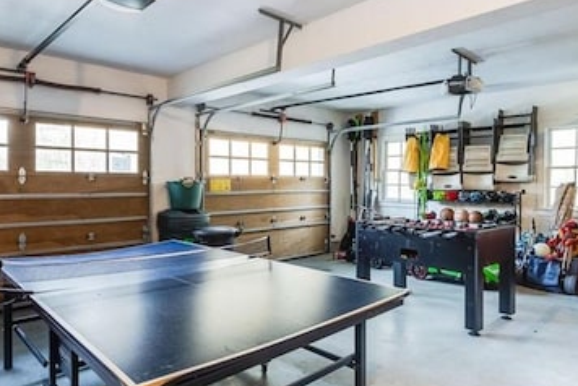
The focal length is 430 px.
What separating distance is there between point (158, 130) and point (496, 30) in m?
4.13

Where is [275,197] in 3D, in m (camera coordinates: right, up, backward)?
(-0.22, -0.06, -7.20)

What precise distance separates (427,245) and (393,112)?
4054 millimetres

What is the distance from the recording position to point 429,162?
6.83 meters

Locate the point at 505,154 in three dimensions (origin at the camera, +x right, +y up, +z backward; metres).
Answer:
(3.14, 0.56, -6.04)

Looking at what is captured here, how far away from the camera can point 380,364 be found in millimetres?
3227

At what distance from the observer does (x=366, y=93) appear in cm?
630

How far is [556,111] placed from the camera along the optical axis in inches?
228

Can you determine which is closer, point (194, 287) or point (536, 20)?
point (194, 287)

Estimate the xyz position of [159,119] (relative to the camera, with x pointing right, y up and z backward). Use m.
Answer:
(-1.71, 0.99, -5.68)

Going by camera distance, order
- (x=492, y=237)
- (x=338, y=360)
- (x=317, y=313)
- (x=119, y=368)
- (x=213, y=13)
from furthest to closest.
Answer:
(x=492, y=237), (x=213, y=13), (x=338, y=360), (x=317, y=313), (x=119, y=368)

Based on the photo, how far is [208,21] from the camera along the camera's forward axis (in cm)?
363

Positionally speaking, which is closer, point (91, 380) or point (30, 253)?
point (91, 380)

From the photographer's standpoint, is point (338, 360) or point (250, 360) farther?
point (338, 360)

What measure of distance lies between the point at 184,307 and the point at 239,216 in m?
4.56

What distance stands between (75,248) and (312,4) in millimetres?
3752

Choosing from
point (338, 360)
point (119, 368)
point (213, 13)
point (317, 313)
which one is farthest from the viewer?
point (213, 13)

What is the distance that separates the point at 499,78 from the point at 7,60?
18.8ft

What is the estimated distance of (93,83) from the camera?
199 inches

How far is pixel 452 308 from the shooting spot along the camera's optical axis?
179 inches

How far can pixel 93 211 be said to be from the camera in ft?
16.7

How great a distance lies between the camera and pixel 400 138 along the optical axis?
25.1 ft

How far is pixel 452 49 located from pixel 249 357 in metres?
3.78
